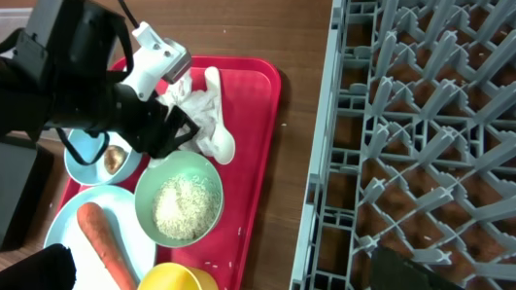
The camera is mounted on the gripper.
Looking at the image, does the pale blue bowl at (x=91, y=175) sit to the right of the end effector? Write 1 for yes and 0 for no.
0
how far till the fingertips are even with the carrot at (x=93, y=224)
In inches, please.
10.6 inches
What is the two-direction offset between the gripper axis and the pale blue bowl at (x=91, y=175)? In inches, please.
left 7.3 inches / down 6.2 inches
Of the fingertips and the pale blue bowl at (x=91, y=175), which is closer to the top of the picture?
the pale blue bowl at (x=91, y=175)
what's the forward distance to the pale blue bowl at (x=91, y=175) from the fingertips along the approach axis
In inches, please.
12.6 inches
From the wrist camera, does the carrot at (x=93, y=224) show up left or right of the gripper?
left
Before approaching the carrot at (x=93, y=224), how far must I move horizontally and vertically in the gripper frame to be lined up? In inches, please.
left 6.7 inches / down 7.9 inches
